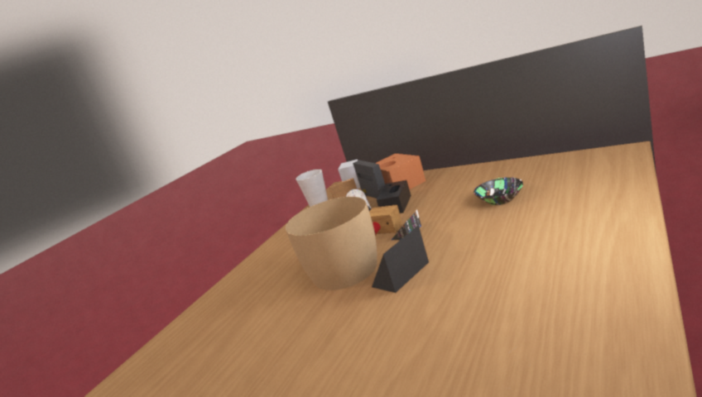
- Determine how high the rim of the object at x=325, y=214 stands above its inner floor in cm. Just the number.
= 12.3
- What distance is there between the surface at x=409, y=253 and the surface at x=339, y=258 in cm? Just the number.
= 12.7
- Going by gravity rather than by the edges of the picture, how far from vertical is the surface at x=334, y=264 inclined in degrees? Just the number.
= 6
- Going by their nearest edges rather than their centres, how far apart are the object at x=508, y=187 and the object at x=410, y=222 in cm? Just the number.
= 13.3
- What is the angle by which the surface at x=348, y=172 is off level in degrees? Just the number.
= 90
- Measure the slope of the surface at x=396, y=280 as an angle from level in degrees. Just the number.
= 89
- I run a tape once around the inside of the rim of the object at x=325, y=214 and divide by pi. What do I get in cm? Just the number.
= 16.4
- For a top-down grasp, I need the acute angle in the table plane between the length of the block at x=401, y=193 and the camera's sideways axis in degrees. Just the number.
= 73
